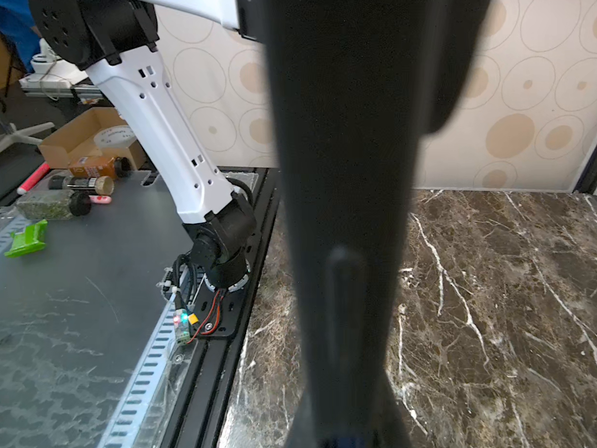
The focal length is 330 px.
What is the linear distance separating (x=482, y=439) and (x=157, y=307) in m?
0.471

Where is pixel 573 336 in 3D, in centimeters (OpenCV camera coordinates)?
(40.4, 15.6, 43.5)

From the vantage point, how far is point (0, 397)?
471mm

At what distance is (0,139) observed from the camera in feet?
8.031

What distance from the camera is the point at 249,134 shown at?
755 mm

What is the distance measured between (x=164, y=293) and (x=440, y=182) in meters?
0.620

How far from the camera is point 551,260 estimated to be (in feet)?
1.747

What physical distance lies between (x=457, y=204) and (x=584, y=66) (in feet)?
1.160

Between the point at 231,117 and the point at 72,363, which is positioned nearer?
the point at 72,363

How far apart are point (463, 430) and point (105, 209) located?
714 millimetres

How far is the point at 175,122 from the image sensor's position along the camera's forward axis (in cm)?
39.9

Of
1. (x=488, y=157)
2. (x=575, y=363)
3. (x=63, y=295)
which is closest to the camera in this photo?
(x=575, y=363)

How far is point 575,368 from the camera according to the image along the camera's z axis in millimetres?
406

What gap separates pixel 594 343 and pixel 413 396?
0.934 feet

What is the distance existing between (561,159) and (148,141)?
83.4 cm

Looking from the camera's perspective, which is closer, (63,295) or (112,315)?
(112,315)

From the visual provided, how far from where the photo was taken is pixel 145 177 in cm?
79.2

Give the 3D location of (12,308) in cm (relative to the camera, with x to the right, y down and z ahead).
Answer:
(-41.7, 11.3, 56.6)

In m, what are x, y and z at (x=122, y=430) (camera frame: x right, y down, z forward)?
(-0.195, 0.219, 0.427)

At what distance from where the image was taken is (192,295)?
0.552 m

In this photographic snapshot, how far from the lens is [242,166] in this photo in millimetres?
806

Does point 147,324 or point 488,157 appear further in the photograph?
point 488,157

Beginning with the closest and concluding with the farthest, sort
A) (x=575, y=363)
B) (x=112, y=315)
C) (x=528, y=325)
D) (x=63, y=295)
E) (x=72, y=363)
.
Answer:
(x=575, y=363) < (x=528, y=325) < (x=72, y=363) < (x=112, y=315) < (x=63, y=295)
